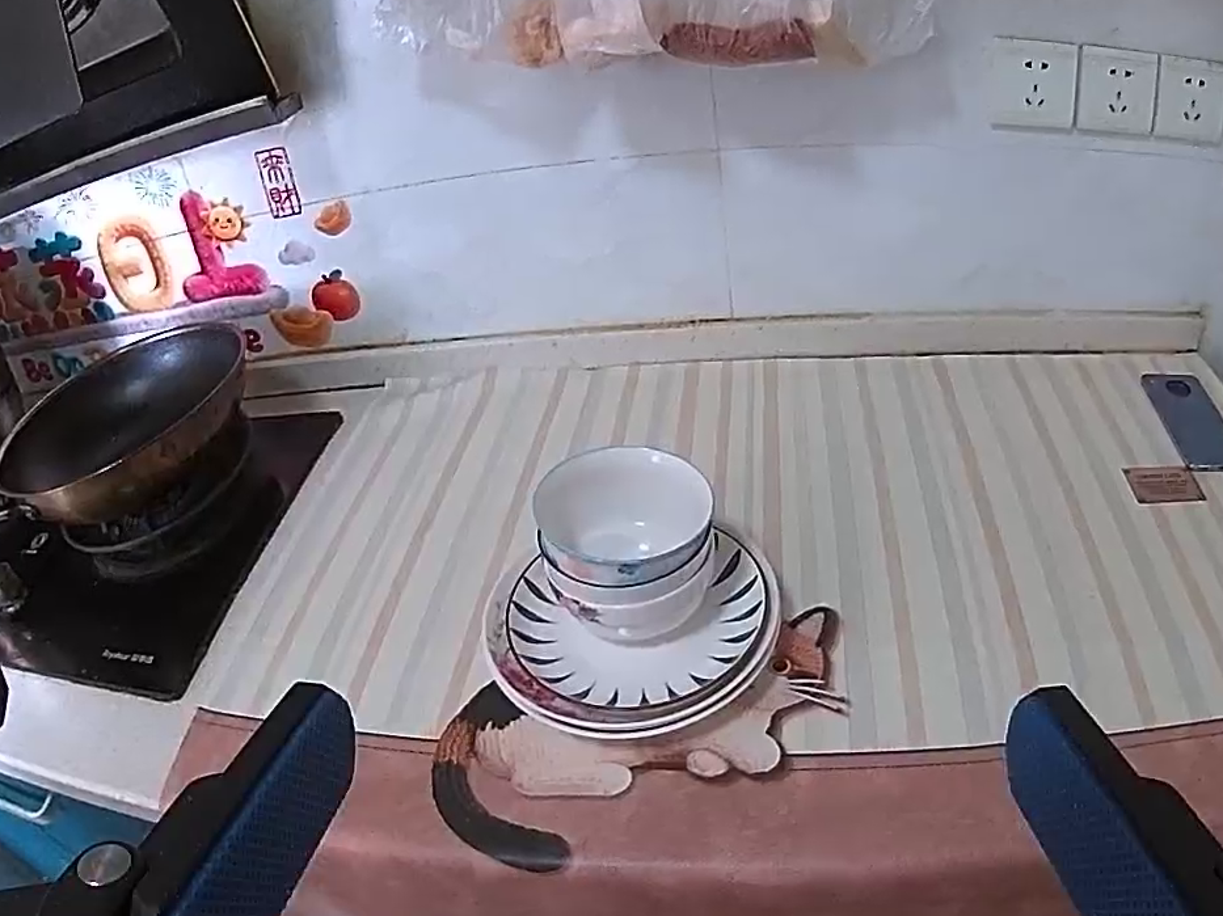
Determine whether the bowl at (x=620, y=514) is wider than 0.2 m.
No.
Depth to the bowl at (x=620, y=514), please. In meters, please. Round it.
Roughly 0.52 m.
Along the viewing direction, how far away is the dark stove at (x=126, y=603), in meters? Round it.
Roughly 0.61 m.
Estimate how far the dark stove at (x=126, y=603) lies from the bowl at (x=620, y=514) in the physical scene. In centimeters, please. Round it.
Roughly 49 cm.
